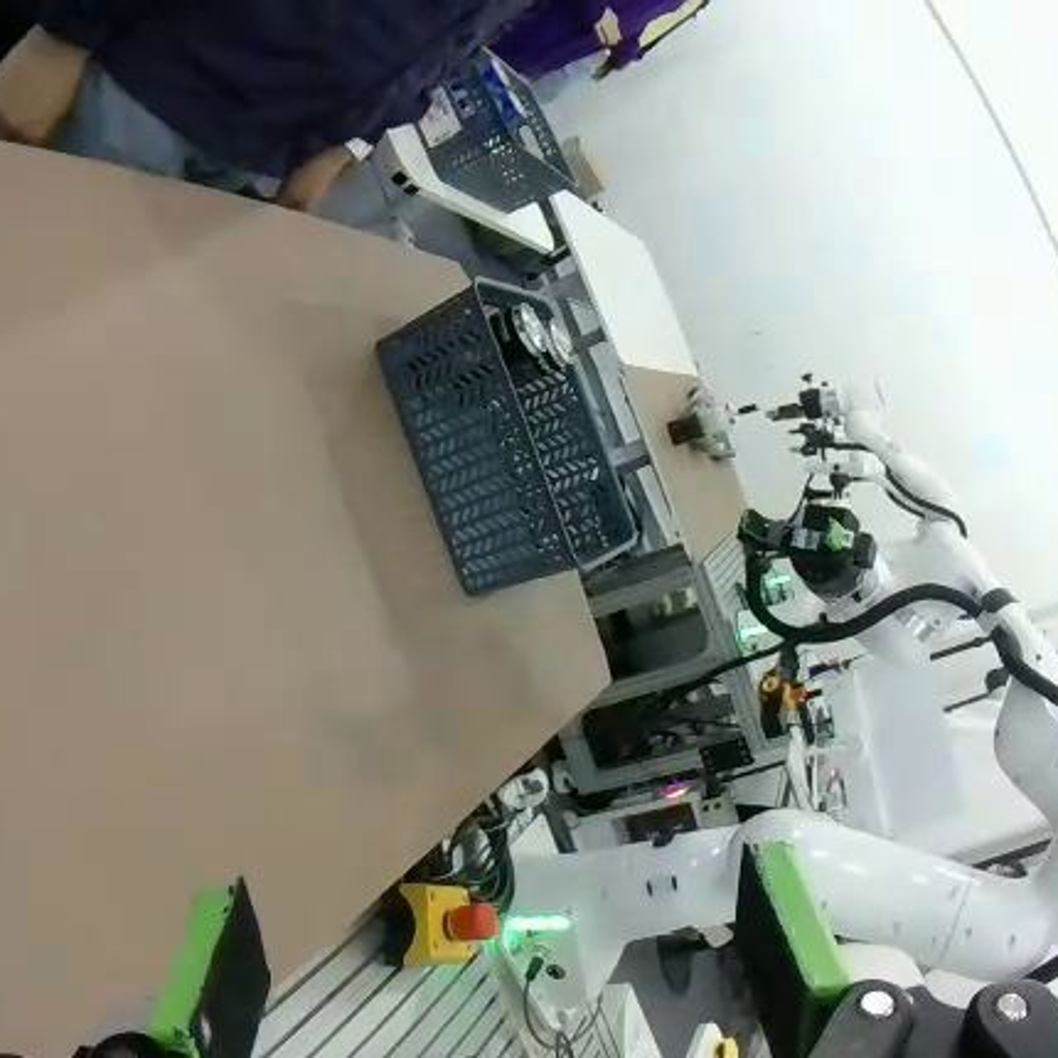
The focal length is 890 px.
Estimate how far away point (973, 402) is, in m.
3.227
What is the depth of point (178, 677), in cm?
53.4
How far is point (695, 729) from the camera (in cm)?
283.9
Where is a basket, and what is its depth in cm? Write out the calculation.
Position in the image: (522, 485)
Edge pixels: (453, 298), (554, 571)
Apparent size = √((554 - 453)² + (571 - 298)²) = 291 px
Actual size ≈ 28.2 cm
Depth = focal length · actual size / apparent size = 890 · 28.2 / 291 = 86.2 cm
